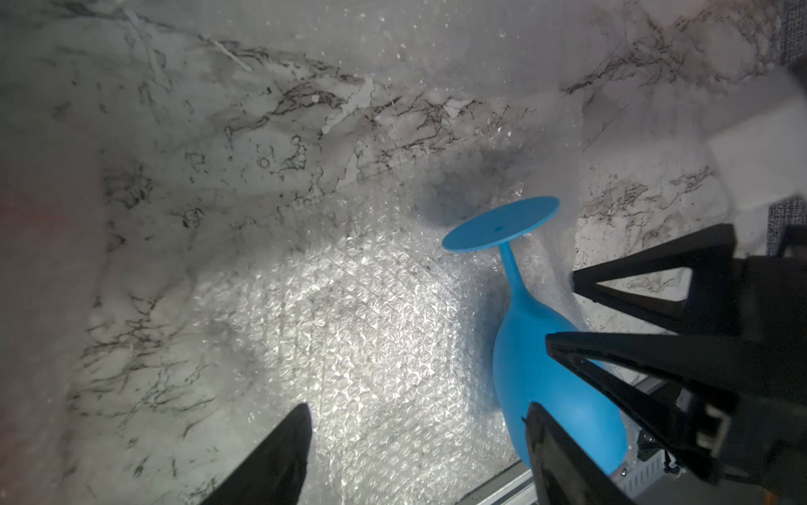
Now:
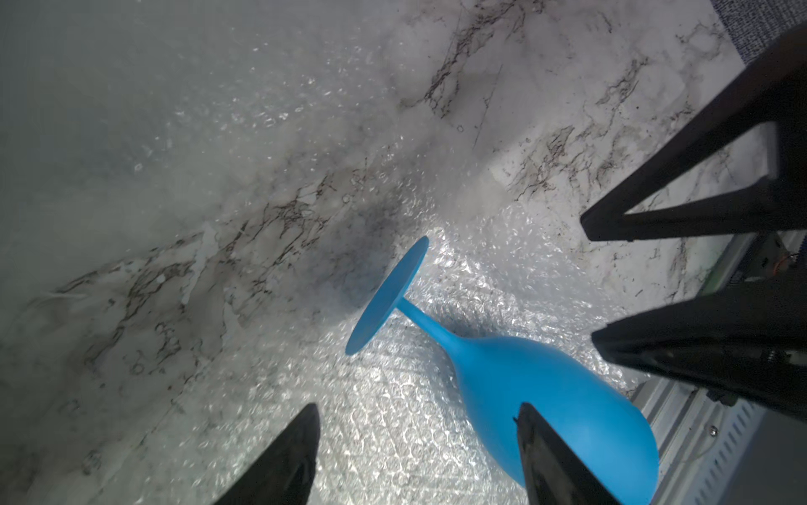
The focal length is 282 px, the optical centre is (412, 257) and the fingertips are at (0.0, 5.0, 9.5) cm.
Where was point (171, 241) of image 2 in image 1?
[337, 70]
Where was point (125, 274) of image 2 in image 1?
[289, 74]
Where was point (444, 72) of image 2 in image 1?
[588, 80]
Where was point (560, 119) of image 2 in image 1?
[642, 176]
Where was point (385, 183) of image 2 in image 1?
[510, 138]
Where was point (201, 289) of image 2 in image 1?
[341, 129]
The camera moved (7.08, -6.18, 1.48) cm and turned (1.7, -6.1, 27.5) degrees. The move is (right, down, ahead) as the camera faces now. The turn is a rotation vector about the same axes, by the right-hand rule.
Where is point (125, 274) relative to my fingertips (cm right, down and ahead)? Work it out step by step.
Match in image 1: (289, 74)
Lens distortion: small
Corrected for the turn = (289, 74) rotated by (-1.7, 6.1, -27.5) degrees = (261, 159)
Disparity in x = 261 − 125 = 136 px
Pixels from centre = 261 − 412 = -151 px
Depth = (focal length × move right − pixels from centre × move ahead) / disparity = (282 × 7.08 − (-151) × 1.48) / 136 = (1996.56 − (-223.48)) / 136 = 2220.04 / 136 = 16.3 cm
Right of the camera = (x − centre x) × depth / focal length = (125 − 412) × 16.3 / 282 = -16.6 cm
Down from the camera = (y − centre y) × depth / focal length = (274 − 257) × 16.3 / 282 = 1.0 cm
From the fingertips = (right, down, depth) − fingertips = (-16.6, 1.0, 16.3) − (0.0, 5.0, 9.5) = (-16.6, -4.0, 6.8) cm
If I closed now, would that point be between the fingertips? no
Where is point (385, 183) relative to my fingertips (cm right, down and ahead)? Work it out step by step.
Match in image 1: (510, 138)
Lens distortion: small
Corrected for the turn = (510, 138) rotated by (-1.7, 6.1, -27.5) degrees = (476, 105)
Disparity in x = 476 − 385 = 91 px
Pixels from centre = 476 − 412 = 64 px
Depth = (focal length × move right − pixels from centre × move ahead) / disparity = (282 × 7.08 − 64 × 1.48) / 91 = (1996.56 − 94.72) / 91 = 1901.84 / 91 = 20.9 cm
Right of the camera ≈ -2.0 cm
Down from the camera ≈ -5.2 cm
From the fingertips = (right, down, depth) − fingertips = (-2.0, -5.2, 20.9) − (0.0, 5.0, 9.5) = (-2.0, -10.2, 11.4) cm
If I closed now, would that point be between the fingertips? no
